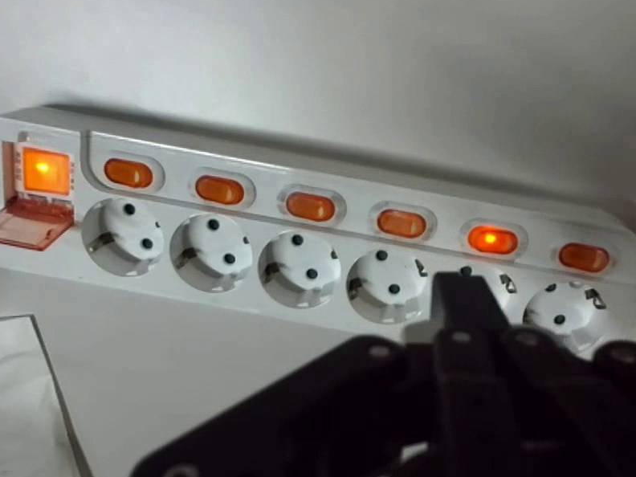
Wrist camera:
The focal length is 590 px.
Looking at the picture, what's the actual width of the large main switch at (46, 170) (centimeters)?
Answer:
2.3 centimetres
Camera distance of the end switch at (583, 256) (centimeters)?
Answer:
27.2 centimetres
